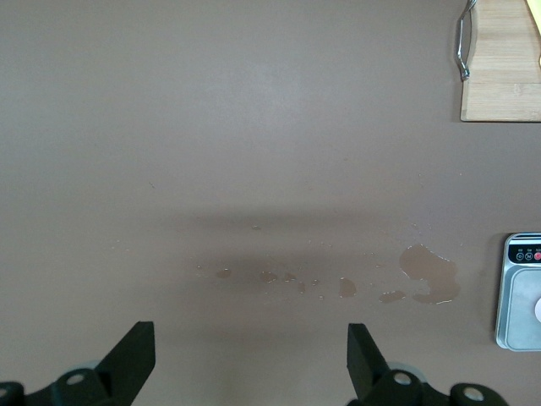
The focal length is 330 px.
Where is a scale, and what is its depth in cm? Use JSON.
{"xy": [519, 306], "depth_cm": 52.8}
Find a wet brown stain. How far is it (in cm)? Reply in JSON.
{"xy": [421, 264], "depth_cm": 54.9}
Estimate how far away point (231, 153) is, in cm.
51.3
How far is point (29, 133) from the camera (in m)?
0.505
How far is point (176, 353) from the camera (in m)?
0.576
